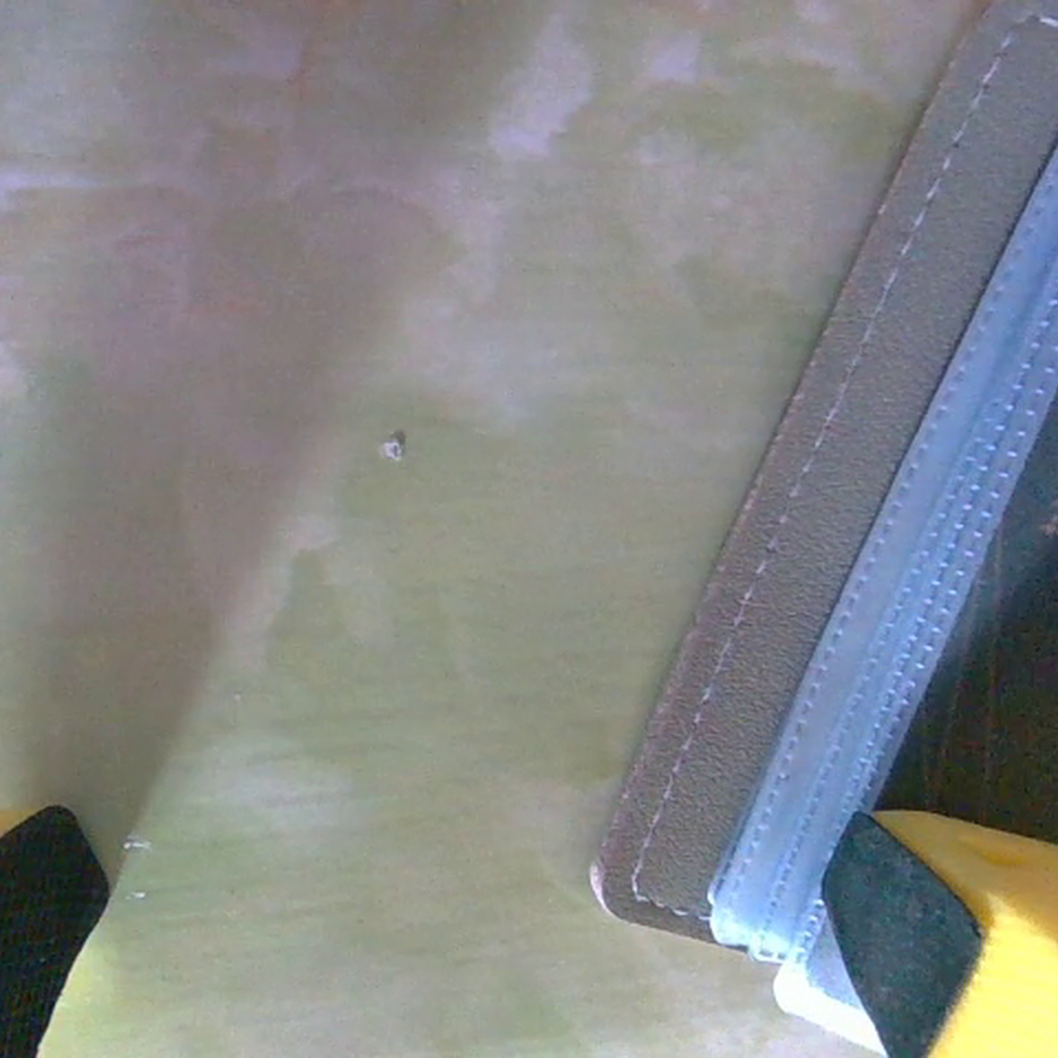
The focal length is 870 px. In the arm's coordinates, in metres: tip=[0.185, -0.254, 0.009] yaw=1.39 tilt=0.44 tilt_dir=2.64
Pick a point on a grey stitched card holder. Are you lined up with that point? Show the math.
Grey stitched card holder: at (1032, 60)
Spot straight below the gripper: (460, 795)
Offset right in the image ≈ 0.061 m
Offset up in the image ≈ 0.081 m
Image right, in the arm's axes = (cos(yaw), sin(yaw)) = (cos(1.39), sin(1.39)) = (0.180, 0.984)
Image up, in the arm's axes = (-sin(yaw), cos(yaw)) = (-0.984, 0.180)
Move = offset right · image right + offset up · image up = 0.061 · (0.180, 0.984) + 0.081 · (-0.984, 0.180) = (-0.069, 0.075) m
Target = tip + move = (0.185, -0.254) + (-0.069, 0.075) = (0.116, -0.179) m
Length of the move = √((-0.069)² + 0.075²) = 0.102 m
Lined up (within 0.02 m)? 0.102 ≥ 0.02, so no
